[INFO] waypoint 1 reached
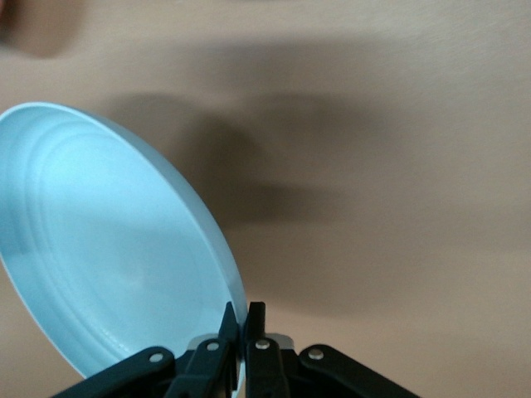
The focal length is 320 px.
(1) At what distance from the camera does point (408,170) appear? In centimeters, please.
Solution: 23.2 centimetres
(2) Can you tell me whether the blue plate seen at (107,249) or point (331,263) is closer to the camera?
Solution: the blue plate seen at (107,249)
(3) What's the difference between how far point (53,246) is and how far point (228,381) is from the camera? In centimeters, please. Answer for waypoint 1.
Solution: 7.6 centimetres
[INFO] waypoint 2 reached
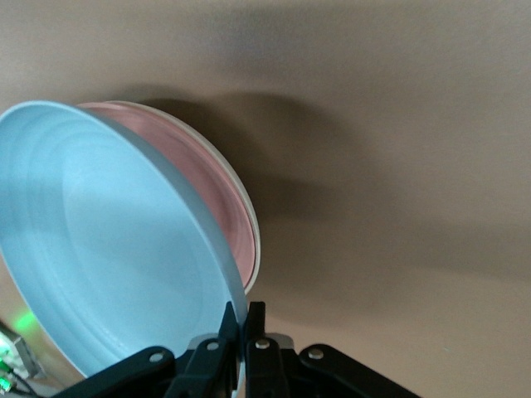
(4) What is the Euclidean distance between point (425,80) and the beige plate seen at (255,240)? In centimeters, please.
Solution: 12.8 centimetres
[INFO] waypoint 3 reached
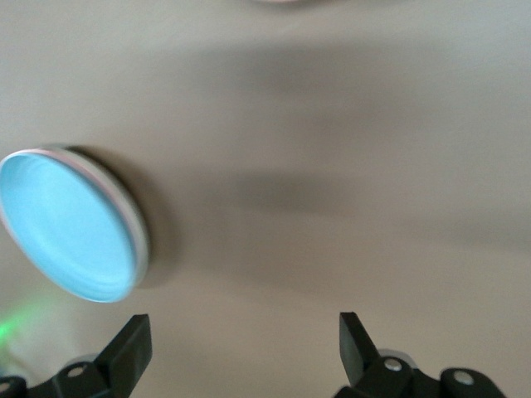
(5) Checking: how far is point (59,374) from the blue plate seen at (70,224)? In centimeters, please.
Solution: 33.1 centimetres
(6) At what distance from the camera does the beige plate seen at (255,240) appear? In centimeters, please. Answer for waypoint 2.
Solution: 19.5 centimetres
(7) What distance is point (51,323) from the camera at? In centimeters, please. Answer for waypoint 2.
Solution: 21.4 centimetres
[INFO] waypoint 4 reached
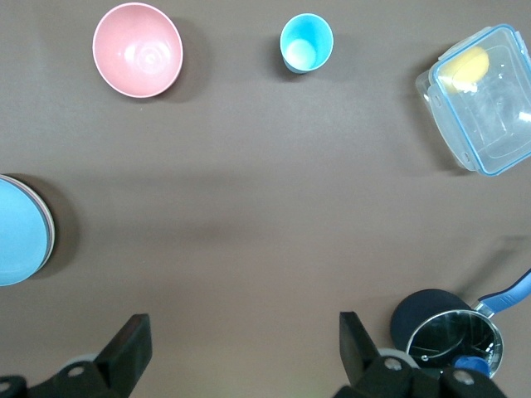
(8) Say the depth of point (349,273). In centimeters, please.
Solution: 61.4 centimetres
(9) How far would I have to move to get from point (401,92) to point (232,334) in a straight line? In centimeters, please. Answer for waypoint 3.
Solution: 33.6 centimetres
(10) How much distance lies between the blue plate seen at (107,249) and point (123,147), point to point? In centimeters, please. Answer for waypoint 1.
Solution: 7.0 centimetres
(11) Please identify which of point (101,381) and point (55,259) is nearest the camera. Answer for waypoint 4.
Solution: point (101,381)
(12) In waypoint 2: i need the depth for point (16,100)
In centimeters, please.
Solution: 30.8 centimetres
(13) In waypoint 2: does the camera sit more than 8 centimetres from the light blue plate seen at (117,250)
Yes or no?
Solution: yes
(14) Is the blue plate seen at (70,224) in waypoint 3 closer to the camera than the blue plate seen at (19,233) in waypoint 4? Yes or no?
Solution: yes
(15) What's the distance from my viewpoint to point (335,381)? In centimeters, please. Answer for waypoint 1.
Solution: 9.5 centimetres
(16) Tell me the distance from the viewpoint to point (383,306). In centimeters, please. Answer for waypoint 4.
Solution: 62.9 centimetres
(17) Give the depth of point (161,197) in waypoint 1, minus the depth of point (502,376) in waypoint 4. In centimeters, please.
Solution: -50.6 centimetres
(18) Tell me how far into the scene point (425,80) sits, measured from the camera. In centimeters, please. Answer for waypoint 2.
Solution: 16.5 centimetres
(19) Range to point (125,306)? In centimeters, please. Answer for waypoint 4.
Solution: 62.1 centimetres
